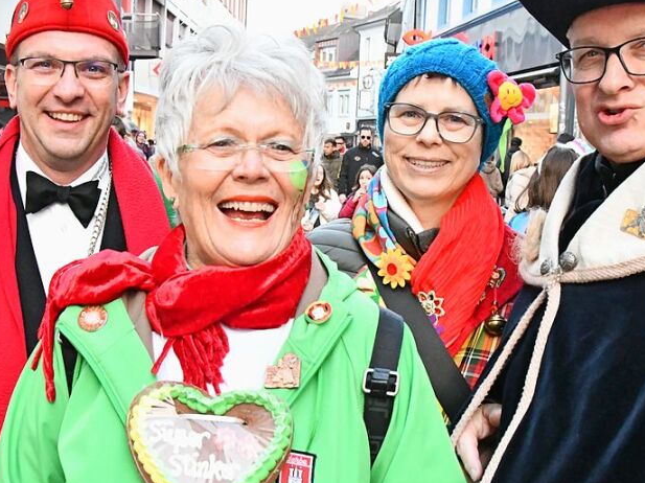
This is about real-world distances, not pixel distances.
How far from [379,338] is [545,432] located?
35 centimetres

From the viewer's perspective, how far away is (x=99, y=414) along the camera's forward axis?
1480 millimetres

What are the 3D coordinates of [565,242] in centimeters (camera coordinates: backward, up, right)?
(-184, 0, 50)

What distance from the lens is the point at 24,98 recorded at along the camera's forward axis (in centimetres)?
205

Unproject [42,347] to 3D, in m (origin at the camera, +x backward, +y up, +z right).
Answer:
(-1.54, -0.19, -0.49)

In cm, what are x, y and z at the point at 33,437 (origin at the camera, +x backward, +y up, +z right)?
(-151, -34, -50)

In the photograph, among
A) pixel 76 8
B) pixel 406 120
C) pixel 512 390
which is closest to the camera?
pixel 512 390

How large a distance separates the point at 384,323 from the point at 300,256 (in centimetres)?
19

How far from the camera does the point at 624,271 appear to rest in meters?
1.62

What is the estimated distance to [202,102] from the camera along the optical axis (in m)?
1.60

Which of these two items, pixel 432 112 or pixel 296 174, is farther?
pixel 432 112

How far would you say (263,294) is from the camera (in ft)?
5.15

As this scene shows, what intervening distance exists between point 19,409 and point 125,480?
26 cm

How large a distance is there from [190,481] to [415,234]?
1.19 m

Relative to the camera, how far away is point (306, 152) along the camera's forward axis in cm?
165

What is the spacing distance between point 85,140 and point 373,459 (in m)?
1.07

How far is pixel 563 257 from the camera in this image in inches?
69.0

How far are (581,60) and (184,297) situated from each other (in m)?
0.96

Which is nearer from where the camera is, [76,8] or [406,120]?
[76,8]

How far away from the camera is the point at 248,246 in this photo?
5.20 ft

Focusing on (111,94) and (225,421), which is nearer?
(225,421)

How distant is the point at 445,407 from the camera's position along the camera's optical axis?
6.95ft

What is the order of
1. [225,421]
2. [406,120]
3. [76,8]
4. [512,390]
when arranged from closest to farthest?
[225,421] < [512,390] < [76,8] < [406,120]
